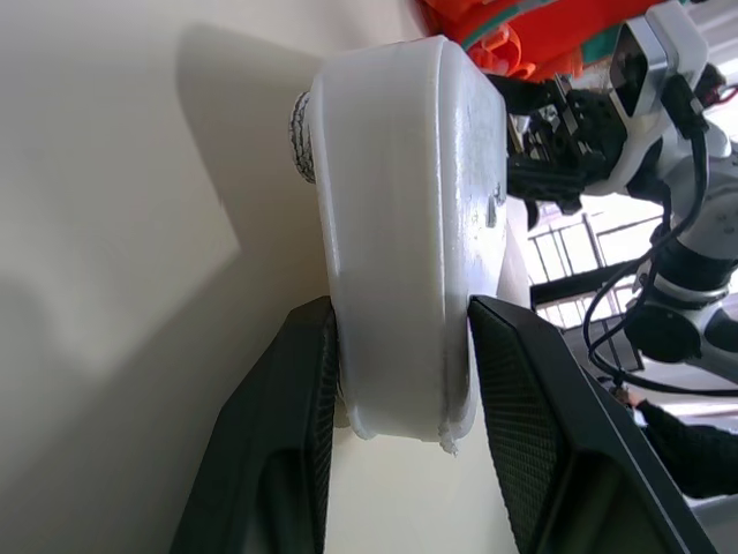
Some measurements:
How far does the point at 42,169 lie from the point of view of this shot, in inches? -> 2.5 inches or so.
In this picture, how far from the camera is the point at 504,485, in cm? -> Around 7.8 centimetres.
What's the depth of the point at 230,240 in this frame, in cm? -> Close to 8.8 centimetres.
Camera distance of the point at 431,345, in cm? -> 8.7 centimetres or so.
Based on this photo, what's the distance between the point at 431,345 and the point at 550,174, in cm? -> 19.5 centimetres or so.
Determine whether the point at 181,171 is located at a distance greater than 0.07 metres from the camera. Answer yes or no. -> yes
